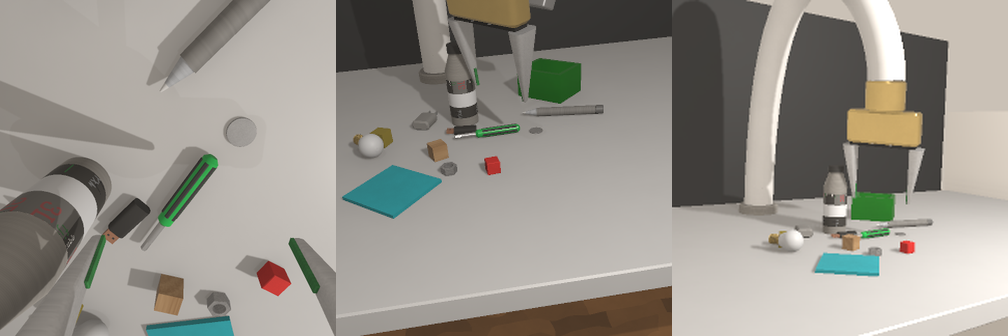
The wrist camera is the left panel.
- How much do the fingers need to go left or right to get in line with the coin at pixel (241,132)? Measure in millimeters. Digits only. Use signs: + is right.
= 34
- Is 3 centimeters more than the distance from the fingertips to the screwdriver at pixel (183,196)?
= no
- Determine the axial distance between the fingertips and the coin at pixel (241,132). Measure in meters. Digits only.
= 0.070
